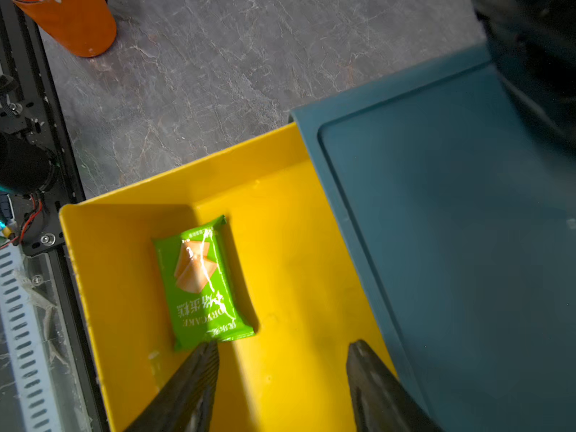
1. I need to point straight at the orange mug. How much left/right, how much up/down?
Left by 26.5 cm; up by 15.6 cm.
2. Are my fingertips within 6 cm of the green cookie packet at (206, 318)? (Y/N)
N.
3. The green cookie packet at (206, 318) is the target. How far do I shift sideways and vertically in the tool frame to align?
Left by 5.0 cm; down by 3.8 cm.
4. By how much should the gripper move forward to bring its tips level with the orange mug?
31.5 cm.
